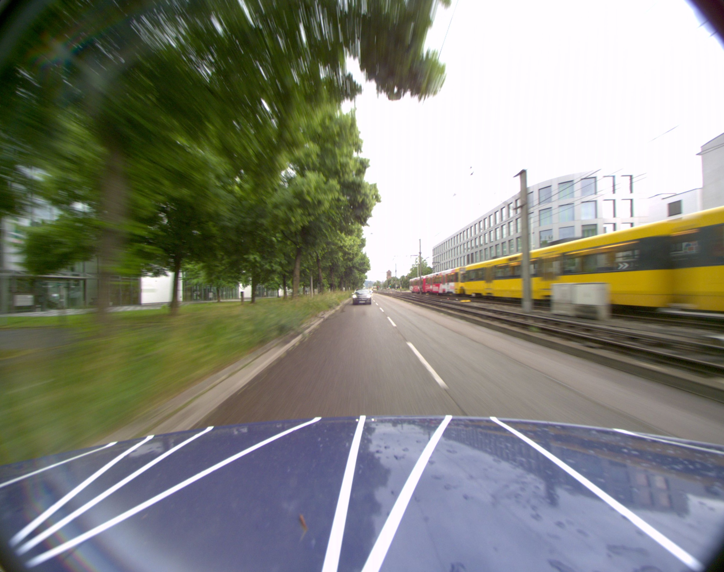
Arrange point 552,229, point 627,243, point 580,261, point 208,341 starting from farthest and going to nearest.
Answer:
point 552,229 > point 580,261 > point 627,243 > point 208,341

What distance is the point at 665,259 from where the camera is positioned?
27.7ft

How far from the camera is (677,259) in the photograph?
8.12 m

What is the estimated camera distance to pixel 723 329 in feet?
24.4

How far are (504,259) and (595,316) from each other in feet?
33.0

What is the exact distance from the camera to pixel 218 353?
3969 millimetres

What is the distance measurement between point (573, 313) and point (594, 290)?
133 cm

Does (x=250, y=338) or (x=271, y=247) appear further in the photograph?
(x=271, y=247)

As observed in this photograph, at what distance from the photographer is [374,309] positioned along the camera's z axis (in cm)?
1878

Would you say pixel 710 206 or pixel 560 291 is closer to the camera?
pixel 560 291

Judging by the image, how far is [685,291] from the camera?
26.0 ft

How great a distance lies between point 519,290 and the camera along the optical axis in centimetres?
1678

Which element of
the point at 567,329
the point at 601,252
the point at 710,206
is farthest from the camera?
the point at 710,206

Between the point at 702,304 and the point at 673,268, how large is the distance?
1289 mm

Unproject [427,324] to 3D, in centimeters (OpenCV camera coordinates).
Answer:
(269, 149, 1069)

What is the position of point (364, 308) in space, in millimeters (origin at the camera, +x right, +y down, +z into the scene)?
(63, 1498, 19482)

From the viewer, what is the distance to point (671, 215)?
3996 centimetres

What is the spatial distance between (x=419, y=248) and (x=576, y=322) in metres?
40.1

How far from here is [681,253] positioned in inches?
316

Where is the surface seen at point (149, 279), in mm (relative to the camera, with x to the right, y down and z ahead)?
(-30500, -1358, 36222)

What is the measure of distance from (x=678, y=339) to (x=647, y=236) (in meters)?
4.35

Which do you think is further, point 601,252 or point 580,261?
point 601,252

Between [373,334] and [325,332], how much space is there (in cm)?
196
